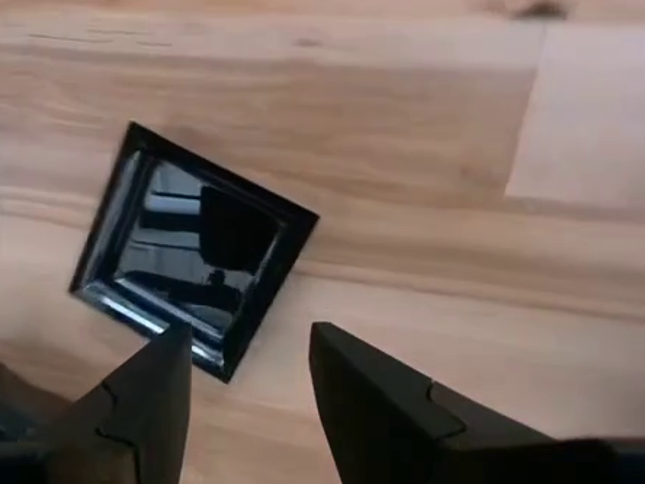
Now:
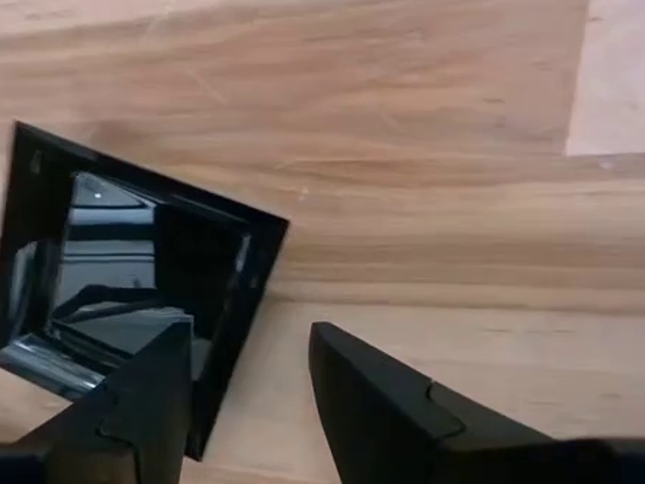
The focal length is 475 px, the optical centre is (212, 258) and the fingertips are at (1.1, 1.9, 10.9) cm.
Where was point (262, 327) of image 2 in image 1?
[283, 292]
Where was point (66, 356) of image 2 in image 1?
[126, 299]
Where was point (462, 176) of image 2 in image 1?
[435, 201]
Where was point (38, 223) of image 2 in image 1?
[127, 197]
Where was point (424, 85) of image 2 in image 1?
[416, 135]
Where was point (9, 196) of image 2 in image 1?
[113, 175]
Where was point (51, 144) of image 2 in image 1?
[149, 139]
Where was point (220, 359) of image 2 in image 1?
[252, 310]
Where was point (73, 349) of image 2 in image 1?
[133, 294]
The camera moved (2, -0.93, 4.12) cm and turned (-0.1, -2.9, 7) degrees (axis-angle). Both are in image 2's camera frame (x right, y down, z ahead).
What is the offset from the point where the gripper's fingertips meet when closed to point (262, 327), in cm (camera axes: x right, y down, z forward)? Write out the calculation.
Same point in image 1: (283, 292)
Lens distortion: small
With the camera's turn undone = (283, 292) rotated by (0.1, 2.9, -7) degrees = (311, 281)
Parallax in x = 311 - 262 = 49 px
Pixels from centre = 311 - 212 = 99 px
Depth = (focal length * move right - pixels from centre * move ahead) / parallax = (475 * 2 - 99 * 4.12) / 49 = (950 - 407.88) / 49 = 542.12 / 49 = 11.1 cm
Right of the camera = (x - centre x) * depth / focal length = (262 - 212) * 11.1 / 475 = 1.2 cm
Down from the camera = (y - centre y) * depth / focal length = (327 - 258) * 11.1 / 475 = 1.6 cm
From the fingertips = (right, down, depth) - fingertips = (1.2, 1.6, 11.1) - (1.1, 1.9, 10.9) = (0.1, -0.3, 0.2) cm
Would closing now pinch that exact spot? yes
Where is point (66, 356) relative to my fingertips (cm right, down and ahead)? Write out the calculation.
Same point in image 1: (126, 299)
Lens distortion: small
With the camera's turn undone = (126, 299) rotated by (0.1, 2.9, -7) degrees = (156, 306)
Parallax in x = 156 - 66 = 90 px
Pixels from centre = 156 - 212 = -56 px
Depth = (focal length * move right - pixels from centre * move ahead) / parallax = (475 * 2 - (-56) * 4.12) / 90 = (950 - (-230.72)) / 90 = 1180.72 / 90 = 13.1 cm
Right of the camera = (x - centre x) * depth / focal length = (66 - 212) * 13.1 / 475 = -4.0 cm
Down from the camera = (y - centre y) * depth / focal length = (356 - 258) * 13.1 / 475 = 2.7 cm
From the fingertips = (right, down, depth) - fingertips = (-4.0, 2.7, 13.1) - (1.1, 1.9, 10.9) = (-5.1, 0.8, 2.2) cm
Would closing now pinch that exact spot? no
